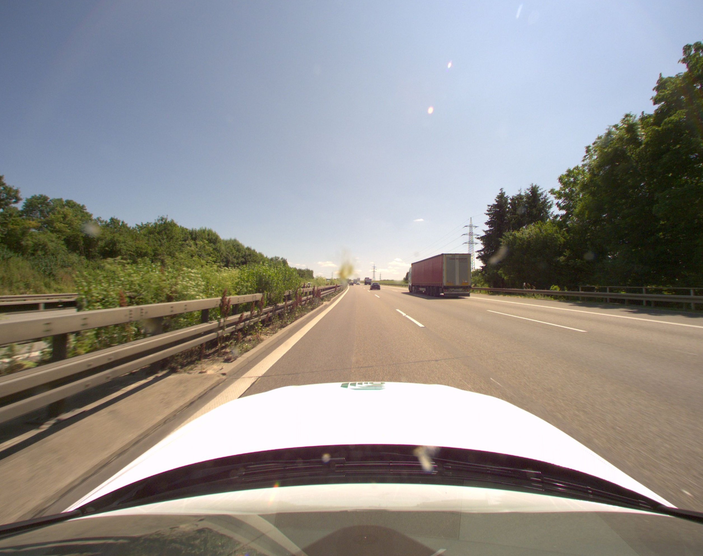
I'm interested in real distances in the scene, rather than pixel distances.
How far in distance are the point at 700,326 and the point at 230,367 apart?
545 inches

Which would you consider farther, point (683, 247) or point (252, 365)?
point (683, 247)

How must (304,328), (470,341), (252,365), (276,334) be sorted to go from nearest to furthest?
(252,365) → (470,341) → (276,334) → (304,328)

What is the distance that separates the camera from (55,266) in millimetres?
25524

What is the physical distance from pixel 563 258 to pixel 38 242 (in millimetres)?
48169

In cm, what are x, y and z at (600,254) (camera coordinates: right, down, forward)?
(2074, -194, 2207)

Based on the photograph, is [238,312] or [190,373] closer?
[190,373]

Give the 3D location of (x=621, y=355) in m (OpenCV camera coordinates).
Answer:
(5.48, 1.55, 5.37)

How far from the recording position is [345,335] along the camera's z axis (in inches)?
313

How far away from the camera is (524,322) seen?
976cm

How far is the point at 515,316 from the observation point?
11513 mm

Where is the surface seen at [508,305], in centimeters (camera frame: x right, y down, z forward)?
(998, 171, 1703)

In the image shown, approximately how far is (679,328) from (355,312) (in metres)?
11.7

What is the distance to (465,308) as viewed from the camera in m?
15.5

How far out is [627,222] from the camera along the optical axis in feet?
60.5

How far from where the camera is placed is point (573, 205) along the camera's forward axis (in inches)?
1143

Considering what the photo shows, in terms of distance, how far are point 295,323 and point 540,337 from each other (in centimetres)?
741

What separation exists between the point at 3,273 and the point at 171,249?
2172 cm

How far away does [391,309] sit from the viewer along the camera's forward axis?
1588 cm

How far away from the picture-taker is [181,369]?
14.6 feet

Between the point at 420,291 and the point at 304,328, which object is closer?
the point at 304,328

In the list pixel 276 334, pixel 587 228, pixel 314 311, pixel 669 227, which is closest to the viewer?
pixel 276 334

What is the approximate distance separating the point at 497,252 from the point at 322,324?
1298 inches
